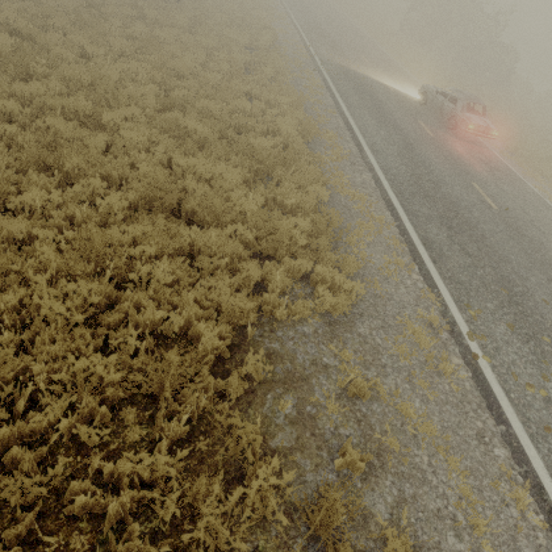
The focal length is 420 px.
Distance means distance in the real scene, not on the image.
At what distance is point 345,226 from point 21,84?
738 centimetres

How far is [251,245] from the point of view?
7.58m

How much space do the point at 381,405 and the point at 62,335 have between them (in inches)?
166

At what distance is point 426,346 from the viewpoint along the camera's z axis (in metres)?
7.09

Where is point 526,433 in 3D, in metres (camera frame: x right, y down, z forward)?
(3.58, 2.20, 6.30)

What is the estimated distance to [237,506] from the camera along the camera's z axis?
15.4 ft

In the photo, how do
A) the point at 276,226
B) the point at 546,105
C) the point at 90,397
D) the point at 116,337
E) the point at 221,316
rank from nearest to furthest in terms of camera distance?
the point at 90,397, the point at 116,337, the point at 221,316, the point at 276,226, the point at 546,105

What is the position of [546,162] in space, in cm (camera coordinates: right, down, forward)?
(1212, -513, 1814)

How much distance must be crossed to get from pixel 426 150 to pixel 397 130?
1423 mm

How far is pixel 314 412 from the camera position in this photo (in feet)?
18.5

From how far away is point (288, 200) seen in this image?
28.3 feet

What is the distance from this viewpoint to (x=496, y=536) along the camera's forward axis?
5.23m

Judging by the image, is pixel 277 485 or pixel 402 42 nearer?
pixel 277 485

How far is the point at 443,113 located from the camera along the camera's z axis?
57.6 feet

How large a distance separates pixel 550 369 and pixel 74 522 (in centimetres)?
733

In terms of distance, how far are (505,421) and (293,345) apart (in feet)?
10.7

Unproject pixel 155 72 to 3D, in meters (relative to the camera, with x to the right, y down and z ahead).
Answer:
(-3.36, -5.68, 11.14)

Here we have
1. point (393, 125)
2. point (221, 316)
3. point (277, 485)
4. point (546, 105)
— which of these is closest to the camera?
point (277, 485)

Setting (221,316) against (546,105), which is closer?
(221,316)

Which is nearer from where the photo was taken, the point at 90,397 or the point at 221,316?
the point at 90,397

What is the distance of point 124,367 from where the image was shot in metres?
5.13

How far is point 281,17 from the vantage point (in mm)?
25670

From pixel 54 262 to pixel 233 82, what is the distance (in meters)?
9.01
